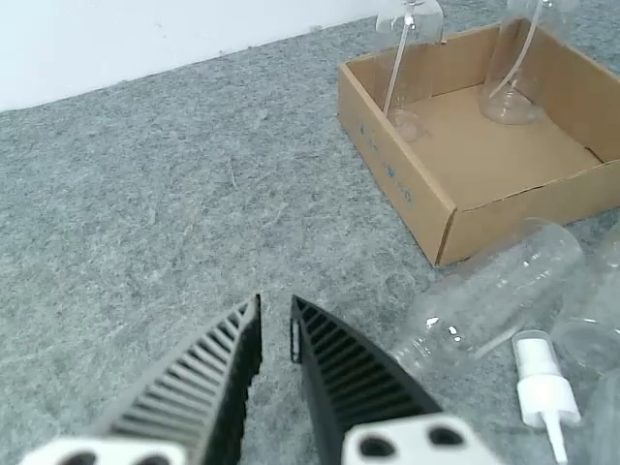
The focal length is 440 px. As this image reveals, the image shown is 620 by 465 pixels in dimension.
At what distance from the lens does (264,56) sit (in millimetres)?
458

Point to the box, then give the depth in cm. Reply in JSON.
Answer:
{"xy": [523, 208], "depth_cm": 25.3}

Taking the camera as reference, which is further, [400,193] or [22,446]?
[400,193]

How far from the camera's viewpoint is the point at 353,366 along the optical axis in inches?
4.09

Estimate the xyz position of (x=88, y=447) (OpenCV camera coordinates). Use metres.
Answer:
(-0.037, 0.035, 0.074)

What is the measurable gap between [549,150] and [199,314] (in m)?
0.29

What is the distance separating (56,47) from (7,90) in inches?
2.61

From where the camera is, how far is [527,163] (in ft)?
1.11

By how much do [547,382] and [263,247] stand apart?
0.18 meters

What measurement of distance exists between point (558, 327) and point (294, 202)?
7.15 inches

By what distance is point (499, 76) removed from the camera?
1.216 feet

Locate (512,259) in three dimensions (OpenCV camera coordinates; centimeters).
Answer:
(11.0, 1.2, 23.6)

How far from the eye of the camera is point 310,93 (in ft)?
1.34

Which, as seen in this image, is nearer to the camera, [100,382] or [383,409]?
[383,409]

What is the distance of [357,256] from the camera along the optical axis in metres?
0.28

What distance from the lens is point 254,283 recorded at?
0.904ft

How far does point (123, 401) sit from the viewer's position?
0.288 feet

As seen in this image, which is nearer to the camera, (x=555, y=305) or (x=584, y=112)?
(x=555, y=305)
